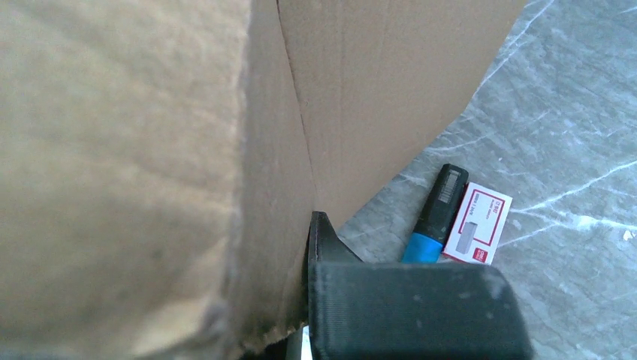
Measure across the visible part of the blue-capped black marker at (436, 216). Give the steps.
Physical size ≈ 2.7 cm
Edge pixels: (422, 211), (452, 223)
Size in the image = √((452 - 422)² + (223 - 211)²) = 32 px
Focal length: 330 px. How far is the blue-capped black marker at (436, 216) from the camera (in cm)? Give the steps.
Depth = focal length · physical size / size in the image = 330 · 2.7 / 32 = 27.8 cm
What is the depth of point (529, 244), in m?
0.275
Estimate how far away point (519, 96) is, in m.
0.325
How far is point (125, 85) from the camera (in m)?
0.041
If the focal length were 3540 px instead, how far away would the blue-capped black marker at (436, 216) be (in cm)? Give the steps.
Depth = focal length · physical size / size in the image = 3540 · 2.7 / 32 = 298.7 cm
